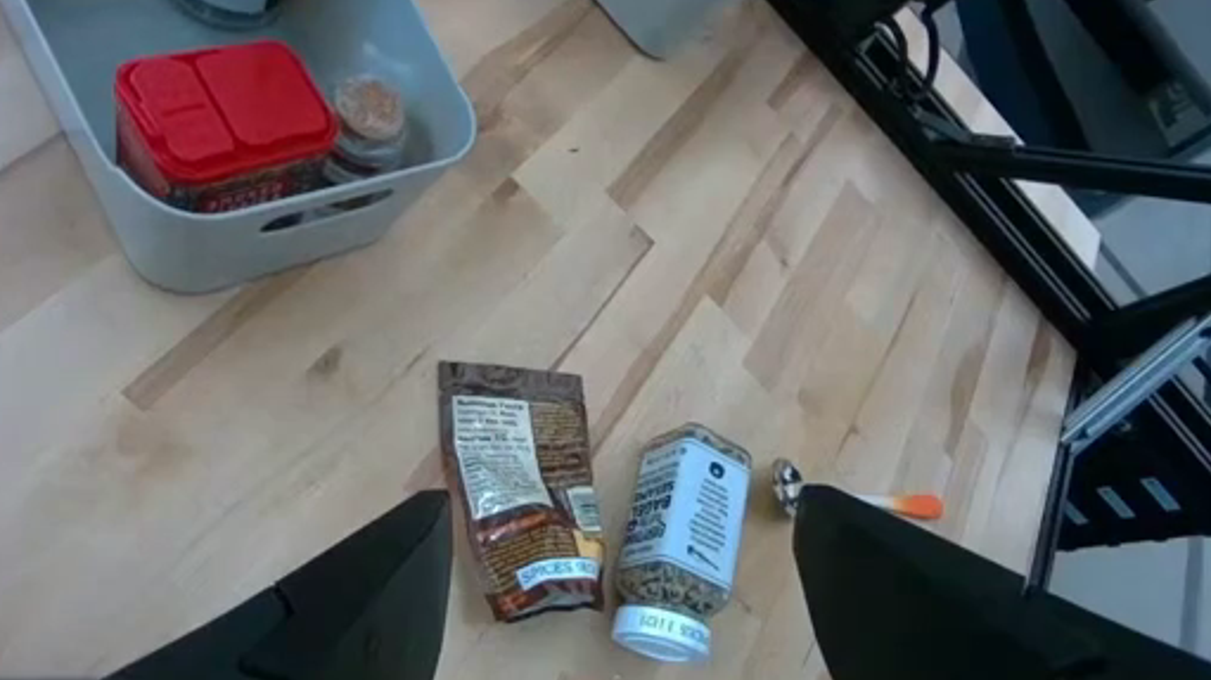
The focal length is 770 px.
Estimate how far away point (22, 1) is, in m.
0.273
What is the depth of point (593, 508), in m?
0.360
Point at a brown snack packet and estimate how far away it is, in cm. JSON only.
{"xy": [517, 460], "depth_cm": 36.4}
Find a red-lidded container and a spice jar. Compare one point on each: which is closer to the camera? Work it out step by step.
Red-lidded container: pixel (223, 112), depth ≈ 26.1 cm
Spice jar: pixel (676, 569), depth ≈ 34.6 cm
Comparison: 26.1 < 34.6
Answer: red-lidded container
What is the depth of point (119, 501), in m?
0.286
